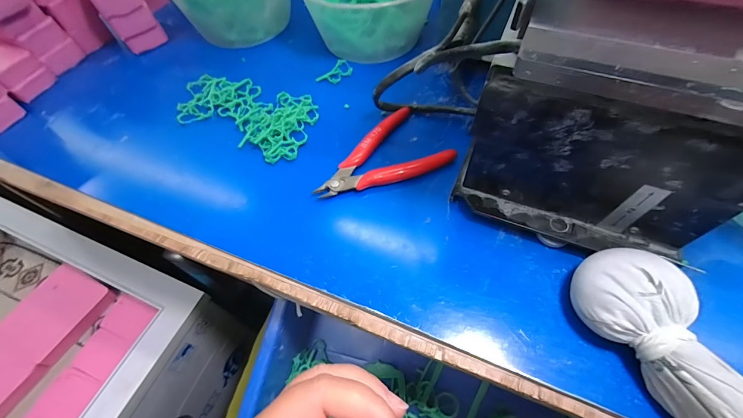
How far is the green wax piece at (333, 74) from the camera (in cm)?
36.5
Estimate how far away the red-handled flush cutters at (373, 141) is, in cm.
29.2
